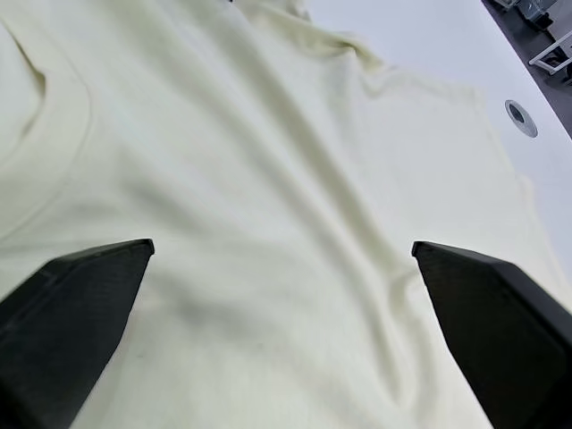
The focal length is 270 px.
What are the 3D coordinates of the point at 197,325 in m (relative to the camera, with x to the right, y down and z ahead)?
(-0.041, 0.045, 0.127)

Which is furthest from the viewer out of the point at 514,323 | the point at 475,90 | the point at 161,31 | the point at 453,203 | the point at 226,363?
the point at 475,90

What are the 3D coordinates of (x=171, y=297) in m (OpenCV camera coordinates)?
(-0.053, 0.031, 0.126)

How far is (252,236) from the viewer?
152 millimetres

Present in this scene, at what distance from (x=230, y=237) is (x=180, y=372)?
6.7cm

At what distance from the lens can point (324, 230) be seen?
17.0 cm

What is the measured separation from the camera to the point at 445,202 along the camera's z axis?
0.733 ft

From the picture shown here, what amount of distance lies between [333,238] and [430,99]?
0.20 m

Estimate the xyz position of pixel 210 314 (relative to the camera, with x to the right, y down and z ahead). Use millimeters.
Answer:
(-36, 40, 130)

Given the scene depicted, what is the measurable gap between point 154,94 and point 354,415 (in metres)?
0.21

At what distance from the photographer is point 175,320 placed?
4.88 inches

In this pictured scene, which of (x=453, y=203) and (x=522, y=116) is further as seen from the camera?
(x=522, y=116)

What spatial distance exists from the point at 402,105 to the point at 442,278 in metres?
0.21

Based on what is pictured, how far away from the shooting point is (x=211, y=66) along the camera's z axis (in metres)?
0.18

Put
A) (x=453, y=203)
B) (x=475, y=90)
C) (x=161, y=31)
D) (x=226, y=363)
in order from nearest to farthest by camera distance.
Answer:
(x=226, y=363) < (x=161, y=31) < (x=453, y=203) < (x=475, y=90)

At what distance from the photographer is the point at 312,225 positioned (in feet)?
0.55

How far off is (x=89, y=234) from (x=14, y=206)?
0.102 feet

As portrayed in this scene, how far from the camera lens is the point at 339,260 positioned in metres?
0.17

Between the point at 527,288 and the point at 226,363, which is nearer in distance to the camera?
the point at 527,288

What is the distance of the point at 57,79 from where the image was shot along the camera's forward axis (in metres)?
0.14

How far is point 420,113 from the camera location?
25.2cm

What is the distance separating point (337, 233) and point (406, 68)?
20.8 cm
